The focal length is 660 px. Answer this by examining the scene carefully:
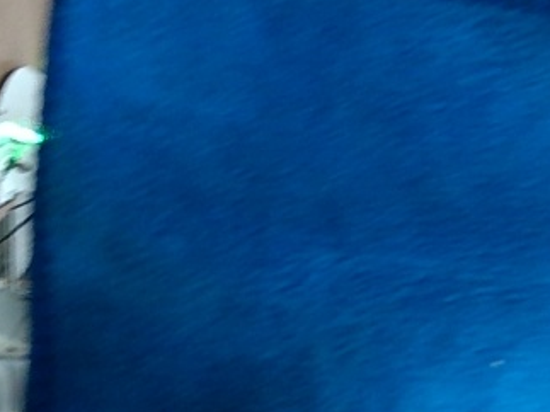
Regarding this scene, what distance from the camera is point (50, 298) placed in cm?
14.2

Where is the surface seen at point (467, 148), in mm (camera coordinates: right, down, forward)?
(44, -13, 156)

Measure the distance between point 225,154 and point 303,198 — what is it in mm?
21

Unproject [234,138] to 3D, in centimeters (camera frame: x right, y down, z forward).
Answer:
(-1.0, -1.5, 15.3)

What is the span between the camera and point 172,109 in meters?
0.153

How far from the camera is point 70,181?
5.76 inches

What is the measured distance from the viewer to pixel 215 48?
157 mm

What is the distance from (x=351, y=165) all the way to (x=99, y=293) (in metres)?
0.064

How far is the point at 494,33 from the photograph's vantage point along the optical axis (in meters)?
0.161

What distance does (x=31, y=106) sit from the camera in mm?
1101

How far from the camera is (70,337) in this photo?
0.142 m

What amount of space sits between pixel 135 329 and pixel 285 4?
83 mm

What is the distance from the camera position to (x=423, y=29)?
0.526 feet

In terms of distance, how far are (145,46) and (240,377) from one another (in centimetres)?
7.9

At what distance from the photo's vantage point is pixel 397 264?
0.149 metres

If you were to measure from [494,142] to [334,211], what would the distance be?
41 mm

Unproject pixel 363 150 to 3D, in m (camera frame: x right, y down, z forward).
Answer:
(0.020, -0.012, 0.155)

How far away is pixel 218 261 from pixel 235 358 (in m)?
0.022
